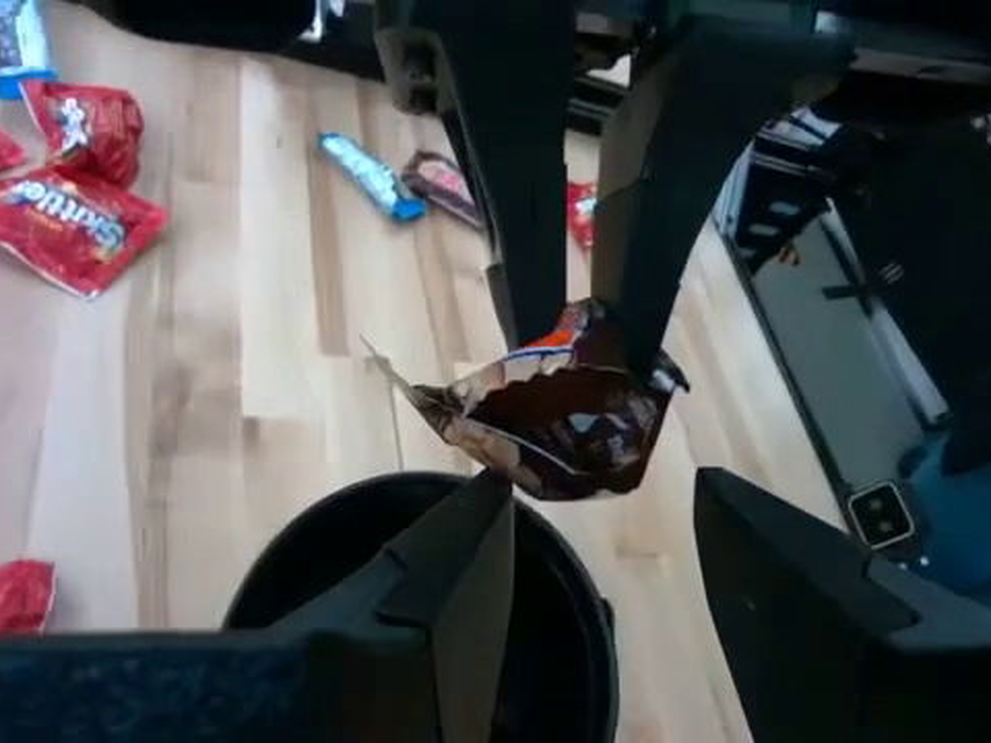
**Question:** Suppose the red pack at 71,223 and the brown candy at 552,415 were aligned directly in front of the lens, one behind the other. Which would hide the other, the red pack or the brown candy at 552,415? Answer in JSON.
**Answer:** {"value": "the brown candy"}

**Question:** Could a small leftward step, from the camera's view, help line the gripper up with the red pack? Answer in JSON.
**Answer:** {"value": "yes"}

**Question:** If a loop walks image rows from top to bottom, which of the red pack or the brown candy at 552,415 does it hit first? Answer in JSON.
**Answer:** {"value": "the red pack"}

**Question:** Suppose scene points in front of the lens get negative z values. Which object's z is the maximum of the two, the red pack or the brown candy at 552,415? Answer in JSON.
**Answer:** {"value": "the brown candy"}

**Question:** If this photo were printed on thin paper and viewed from the back against a light, which side would the red candy at 83,114 be on, left or right? Answer in JSON.
**Answer:** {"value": "right"}

**Question:** A point one quarter of the way from the brown candy at 552,415 toward the red pack lies on which side of the brown candy at 552,415, right or left? Answer in JSON.
**Answer:** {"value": "left"}

